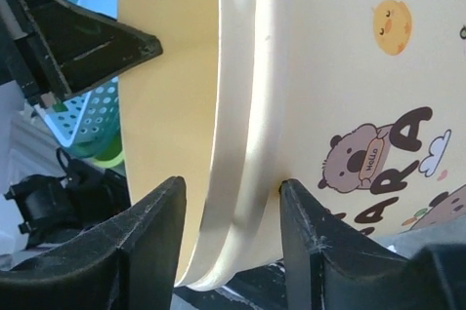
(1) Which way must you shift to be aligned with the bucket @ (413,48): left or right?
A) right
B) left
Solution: A
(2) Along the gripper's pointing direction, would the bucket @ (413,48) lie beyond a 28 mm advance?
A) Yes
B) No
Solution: A
